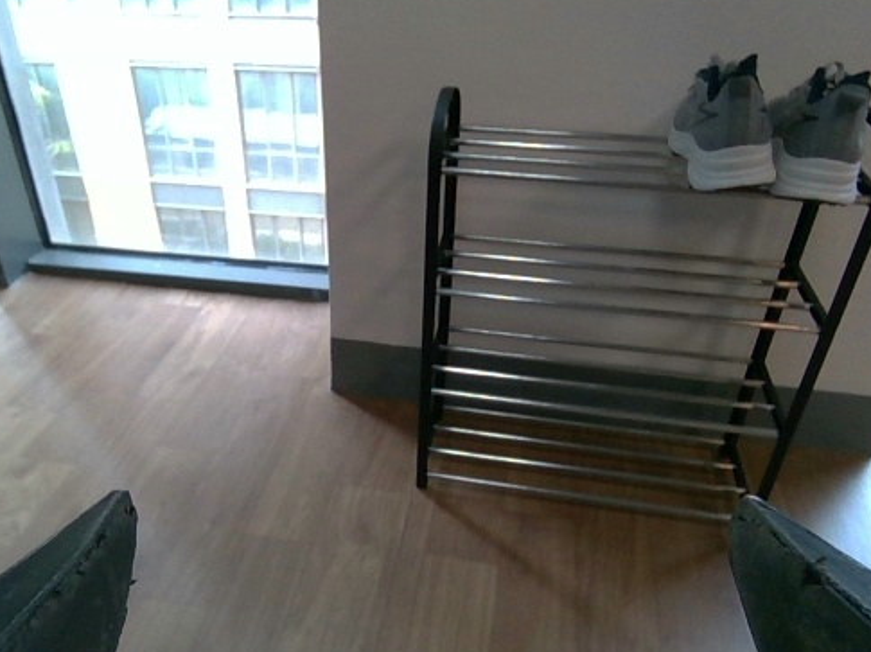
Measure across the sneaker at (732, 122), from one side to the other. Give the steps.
Real size: about 10.6 cm
Edge pixels: (672, 129), (767, 118)
Size in the image = sqrt((767 - 672)^2 + (129 - 118)^2) = 96 px
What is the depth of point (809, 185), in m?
0.702
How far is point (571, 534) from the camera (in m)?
0.968
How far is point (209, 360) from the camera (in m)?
1.335
